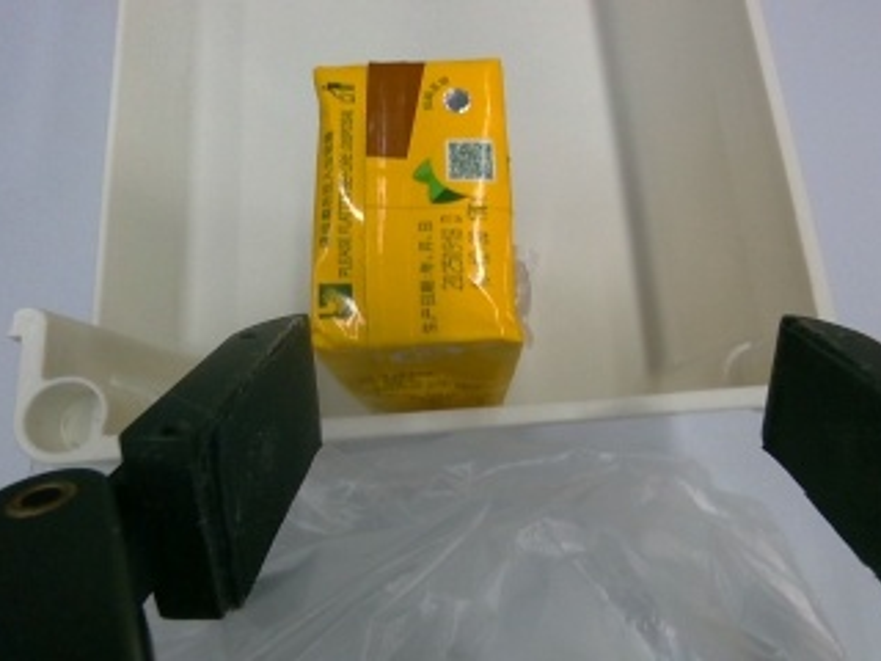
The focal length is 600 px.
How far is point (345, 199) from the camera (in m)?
0.116
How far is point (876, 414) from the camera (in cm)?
7.5
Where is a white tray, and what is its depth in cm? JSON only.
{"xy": [664, 229], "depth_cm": 23.0}
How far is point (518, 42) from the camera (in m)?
0.267
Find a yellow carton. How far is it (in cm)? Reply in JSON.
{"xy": [417, 329], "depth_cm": 11.0}
